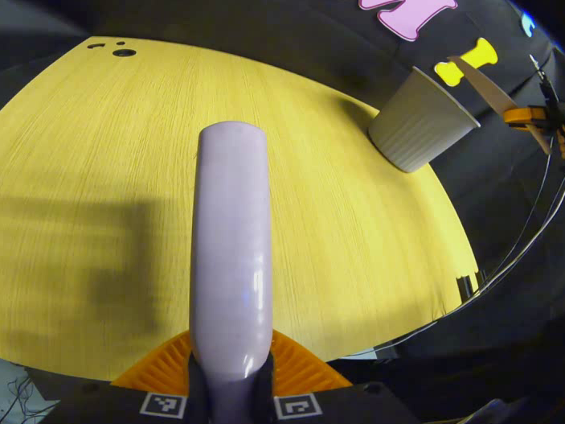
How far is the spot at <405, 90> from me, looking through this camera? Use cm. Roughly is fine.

The camera is 50 cm from the spot at <405, 90>.

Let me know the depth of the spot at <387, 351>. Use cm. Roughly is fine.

Approximately 123 cm.

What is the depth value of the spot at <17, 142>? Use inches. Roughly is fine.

The spot at <17, 142> sits about 8 in away.

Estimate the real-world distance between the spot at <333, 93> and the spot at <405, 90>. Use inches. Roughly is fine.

roughly 10 in

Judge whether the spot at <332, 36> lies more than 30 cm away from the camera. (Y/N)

Y

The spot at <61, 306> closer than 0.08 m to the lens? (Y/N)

N

